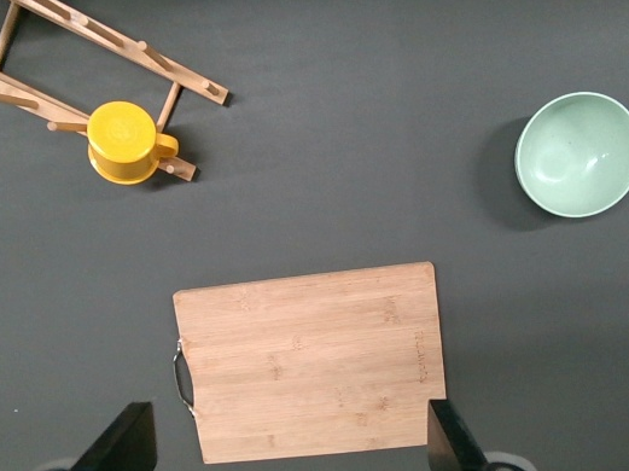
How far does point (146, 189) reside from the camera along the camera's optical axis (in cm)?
59.5

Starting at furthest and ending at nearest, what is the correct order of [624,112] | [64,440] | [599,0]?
[64,440]
[599,0]
[624,112]

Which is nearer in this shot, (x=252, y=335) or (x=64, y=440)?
(x=252, y=335)

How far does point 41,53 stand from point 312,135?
349 millimetres

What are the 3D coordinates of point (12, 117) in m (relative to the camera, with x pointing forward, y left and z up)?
(0.597, 0.380, 0.148)

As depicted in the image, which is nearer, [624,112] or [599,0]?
[624,112]

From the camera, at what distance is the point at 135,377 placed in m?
0.622

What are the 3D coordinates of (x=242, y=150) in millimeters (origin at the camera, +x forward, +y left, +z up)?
(582, 89, 104)

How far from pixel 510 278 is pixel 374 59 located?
1.028 feet

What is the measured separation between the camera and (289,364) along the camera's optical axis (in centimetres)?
59.4

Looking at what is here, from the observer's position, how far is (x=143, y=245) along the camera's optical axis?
0.603 meters

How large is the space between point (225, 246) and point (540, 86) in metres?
0.427

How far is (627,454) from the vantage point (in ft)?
1.927

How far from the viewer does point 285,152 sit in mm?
579

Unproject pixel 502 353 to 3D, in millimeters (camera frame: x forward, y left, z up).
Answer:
(585, -240, -150)

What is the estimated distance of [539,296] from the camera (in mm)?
575

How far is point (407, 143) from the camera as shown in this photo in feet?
1.863

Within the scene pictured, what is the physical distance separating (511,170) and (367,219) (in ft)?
0.598

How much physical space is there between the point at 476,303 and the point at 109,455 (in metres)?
0.531

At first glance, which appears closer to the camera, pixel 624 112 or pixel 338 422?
pixel 624 112

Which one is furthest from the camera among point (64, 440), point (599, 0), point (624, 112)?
point (64, 440)

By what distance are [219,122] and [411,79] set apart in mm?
237

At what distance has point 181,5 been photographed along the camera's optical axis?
570 mm
